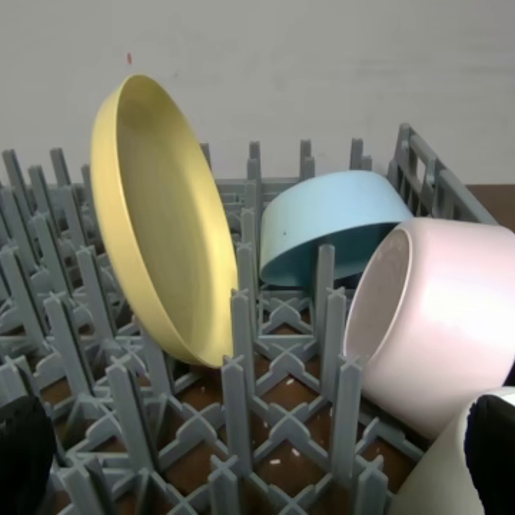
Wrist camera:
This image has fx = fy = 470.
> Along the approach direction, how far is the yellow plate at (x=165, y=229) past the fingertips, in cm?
Around 22.5 centimeters
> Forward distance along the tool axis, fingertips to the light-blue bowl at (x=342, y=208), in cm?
Around 21.2 centimeters
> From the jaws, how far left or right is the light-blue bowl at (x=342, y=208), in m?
Right by 0.058 meters
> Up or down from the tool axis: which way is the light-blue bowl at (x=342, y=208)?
Down
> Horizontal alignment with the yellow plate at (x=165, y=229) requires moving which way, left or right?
Left
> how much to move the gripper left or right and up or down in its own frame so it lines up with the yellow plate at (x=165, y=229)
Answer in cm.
Left by 6.0 centimeters, then down by 5.1 centimeters
